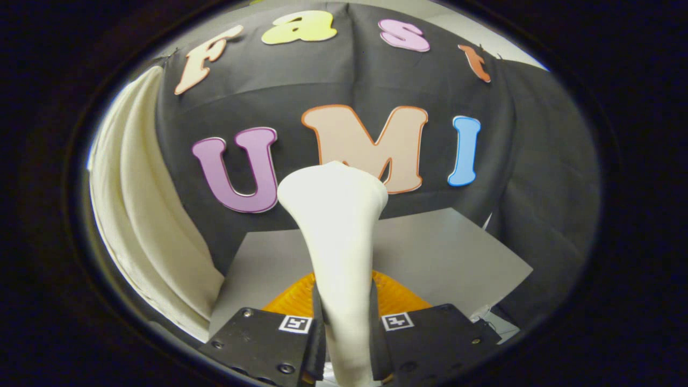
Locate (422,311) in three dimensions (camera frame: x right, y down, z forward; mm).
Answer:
(38, 67, 64)

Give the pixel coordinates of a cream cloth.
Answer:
[145,215]

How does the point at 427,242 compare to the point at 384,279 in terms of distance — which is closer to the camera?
the point at 384,279

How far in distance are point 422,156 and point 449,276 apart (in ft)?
1.220

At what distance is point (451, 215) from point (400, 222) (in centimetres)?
17.9

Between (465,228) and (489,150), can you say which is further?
(489,150)

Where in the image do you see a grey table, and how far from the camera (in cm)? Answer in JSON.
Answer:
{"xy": [457, 252], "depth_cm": 30.3}

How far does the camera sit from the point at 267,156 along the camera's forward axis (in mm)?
405

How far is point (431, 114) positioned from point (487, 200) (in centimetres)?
50.5

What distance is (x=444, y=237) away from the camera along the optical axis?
14.24 inches

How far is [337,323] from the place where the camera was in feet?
0.284

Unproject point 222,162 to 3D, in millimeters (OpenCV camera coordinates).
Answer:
(-367, -119, 391)

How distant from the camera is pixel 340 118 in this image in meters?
0.385

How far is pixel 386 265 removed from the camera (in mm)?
294

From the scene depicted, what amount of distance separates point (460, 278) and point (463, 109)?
556 mm

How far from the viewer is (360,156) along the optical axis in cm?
43.6

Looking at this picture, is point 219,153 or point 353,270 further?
point 219,153

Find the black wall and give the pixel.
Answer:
[537, 161]

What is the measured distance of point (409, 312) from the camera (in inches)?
2.59

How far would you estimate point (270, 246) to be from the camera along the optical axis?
0.367 metres

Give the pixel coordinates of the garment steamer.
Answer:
(336, 236)
